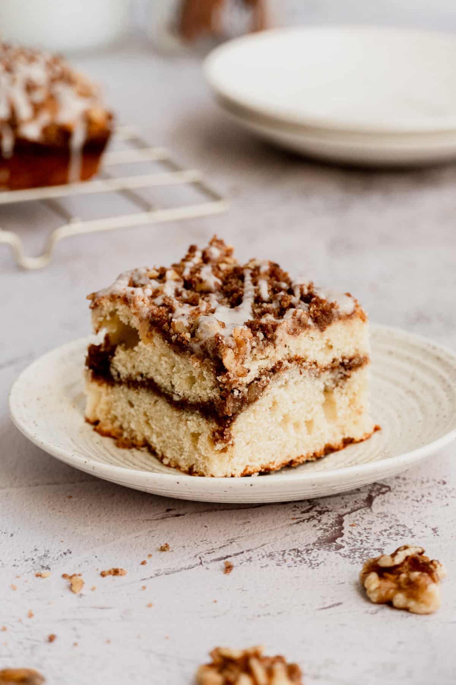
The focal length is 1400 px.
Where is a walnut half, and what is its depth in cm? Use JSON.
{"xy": [404, 579], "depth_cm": 40.1}
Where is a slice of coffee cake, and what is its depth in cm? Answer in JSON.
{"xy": [228, 365], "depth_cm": 42.3}
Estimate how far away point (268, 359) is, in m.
0.44
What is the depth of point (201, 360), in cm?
43.1
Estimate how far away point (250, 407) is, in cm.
43.8
